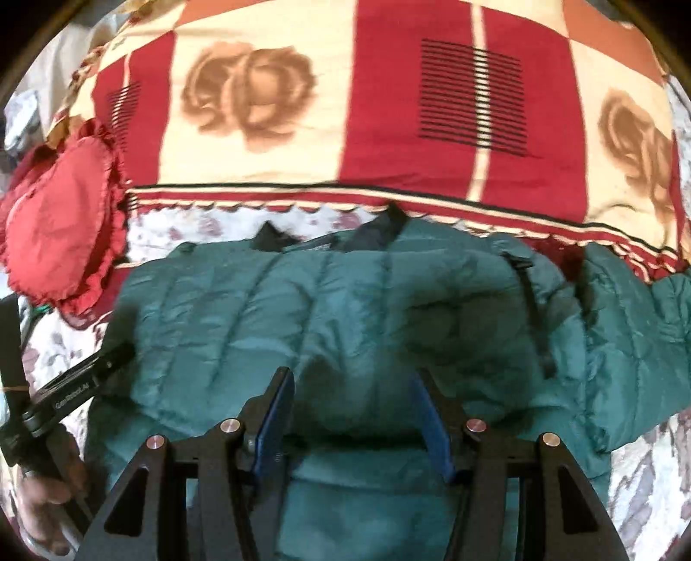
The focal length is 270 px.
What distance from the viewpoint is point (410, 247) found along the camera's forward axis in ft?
0.754

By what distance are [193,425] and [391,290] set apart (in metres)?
0.164

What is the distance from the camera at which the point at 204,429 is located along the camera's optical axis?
0.469 ft

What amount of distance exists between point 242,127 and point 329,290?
0.786ft

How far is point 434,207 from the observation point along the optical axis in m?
0.253

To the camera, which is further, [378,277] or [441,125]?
[441,125]

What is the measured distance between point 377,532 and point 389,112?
0.331 m

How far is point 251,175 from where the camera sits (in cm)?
26.8

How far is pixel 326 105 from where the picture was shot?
0.222 m

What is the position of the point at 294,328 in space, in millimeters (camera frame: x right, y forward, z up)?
(-33, 162, -14)

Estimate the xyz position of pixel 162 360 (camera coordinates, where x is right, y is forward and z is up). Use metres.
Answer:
(-0.138, 0.161, -0.041)

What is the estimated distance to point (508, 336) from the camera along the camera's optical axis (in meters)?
0.131

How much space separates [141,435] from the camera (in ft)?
0.466

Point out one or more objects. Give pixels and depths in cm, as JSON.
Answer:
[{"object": "teal quilted jacket", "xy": [346, 311], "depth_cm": 16.8}]

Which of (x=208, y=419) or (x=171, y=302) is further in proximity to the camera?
(x=171, y=302)

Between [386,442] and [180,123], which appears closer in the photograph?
[386,442]

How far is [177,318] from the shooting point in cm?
18.2

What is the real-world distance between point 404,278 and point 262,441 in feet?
0.452
